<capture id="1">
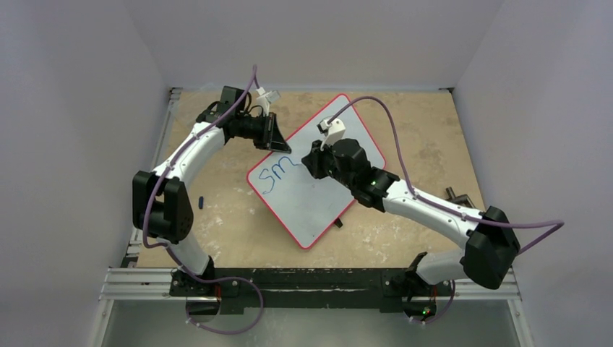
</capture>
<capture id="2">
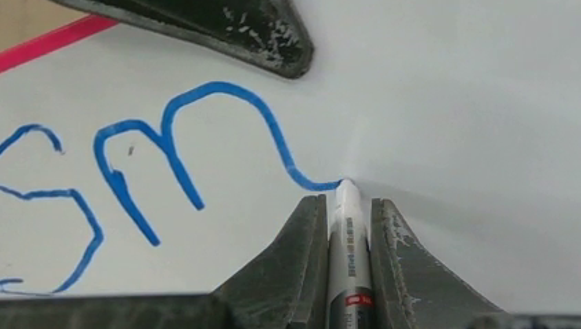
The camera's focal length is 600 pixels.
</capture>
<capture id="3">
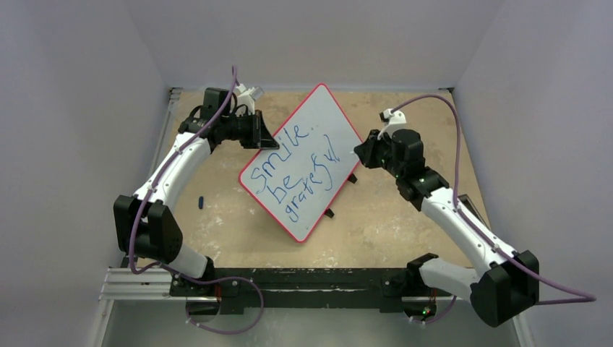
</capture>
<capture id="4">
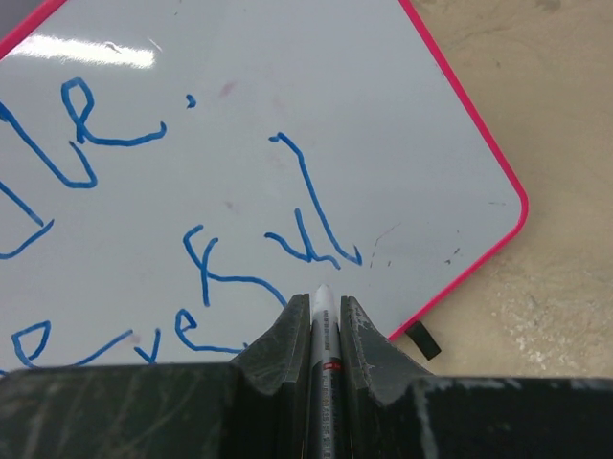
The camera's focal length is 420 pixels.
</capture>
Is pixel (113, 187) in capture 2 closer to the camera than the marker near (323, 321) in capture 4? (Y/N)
N
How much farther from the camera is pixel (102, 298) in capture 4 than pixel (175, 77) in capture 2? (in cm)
7.3 cm
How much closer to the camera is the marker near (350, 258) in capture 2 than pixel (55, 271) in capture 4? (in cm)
13.5 cm
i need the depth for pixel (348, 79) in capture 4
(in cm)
25.4 cm
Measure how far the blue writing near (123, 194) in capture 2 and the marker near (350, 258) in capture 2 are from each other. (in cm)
11.4 cm
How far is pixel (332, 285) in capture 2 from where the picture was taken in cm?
11.2 cm
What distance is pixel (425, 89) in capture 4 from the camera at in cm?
25.8 cm
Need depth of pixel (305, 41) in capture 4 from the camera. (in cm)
25.0 cm
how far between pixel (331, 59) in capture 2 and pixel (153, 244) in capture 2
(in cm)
9.1 cm
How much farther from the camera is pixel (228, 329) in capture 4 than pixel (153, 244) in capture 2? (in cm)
6.9 cm
